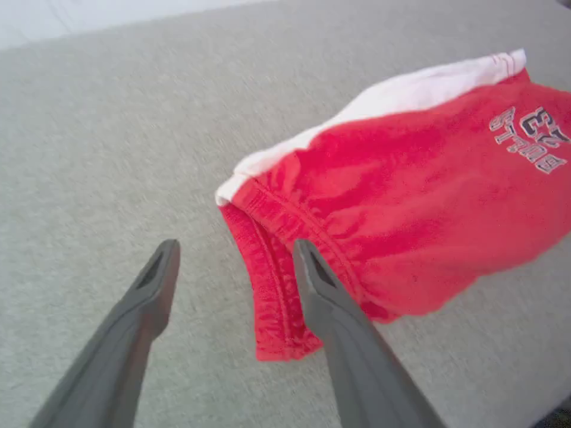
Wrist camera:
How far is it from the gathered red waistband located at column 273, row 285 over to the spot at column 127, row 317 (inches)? 3.6 in
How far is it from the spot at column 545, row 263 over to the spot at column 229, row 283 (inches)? 8.5 in
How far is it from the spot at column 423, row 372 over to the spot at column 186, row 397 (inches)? 5.1 in
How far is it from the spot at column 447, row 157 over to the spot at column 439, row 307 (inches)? 4.2 in
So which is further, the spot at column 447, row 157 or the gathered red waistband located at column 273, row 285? It's the spot at column 447, row 157.
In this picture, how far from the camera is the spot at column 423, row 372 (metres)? About 0.172 m from the camera.
